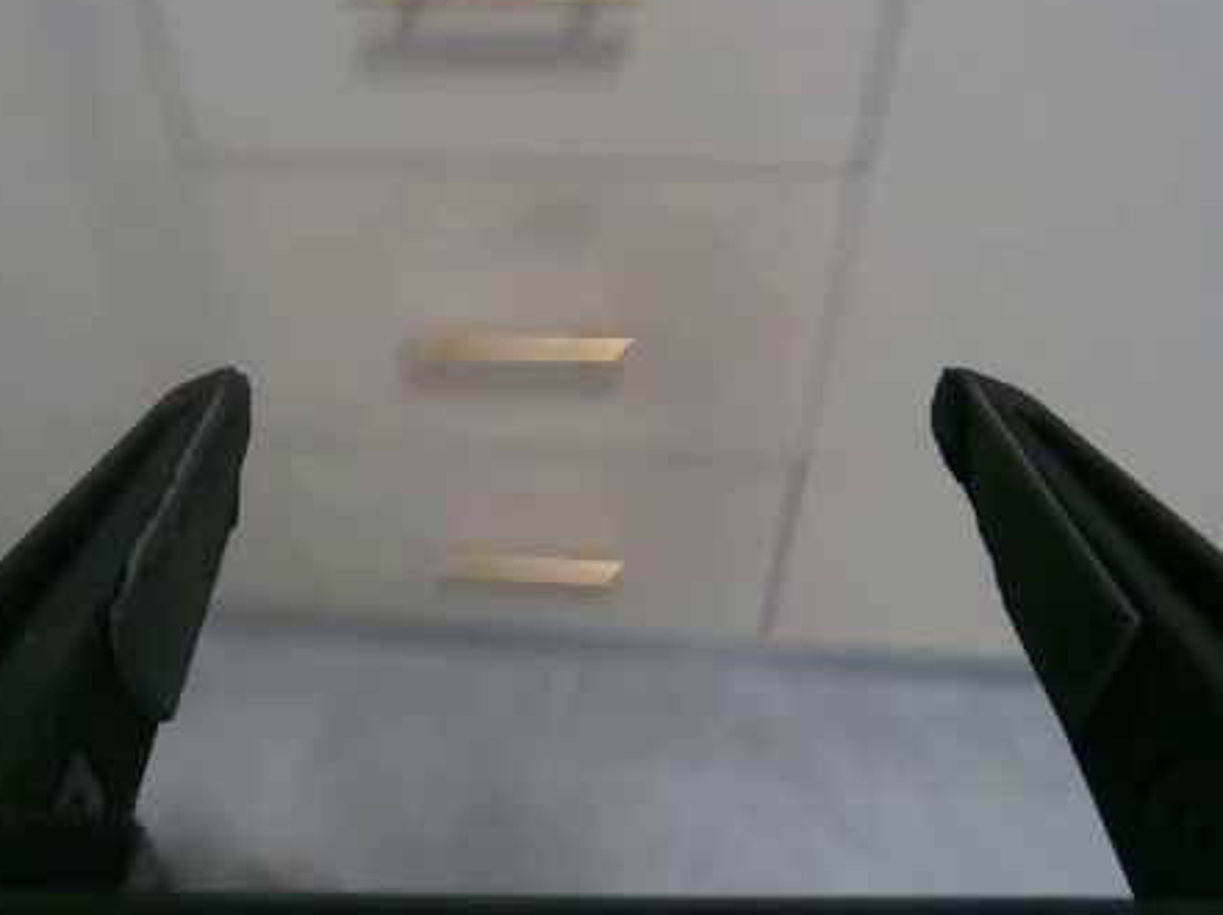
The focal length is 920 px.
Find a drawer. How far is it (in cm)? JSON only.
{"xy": [697, 70], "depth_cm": 49.0}
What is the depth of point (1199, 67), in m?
0.46
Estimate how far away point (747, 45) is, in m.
0.48
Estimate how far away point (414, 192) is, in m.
0.56
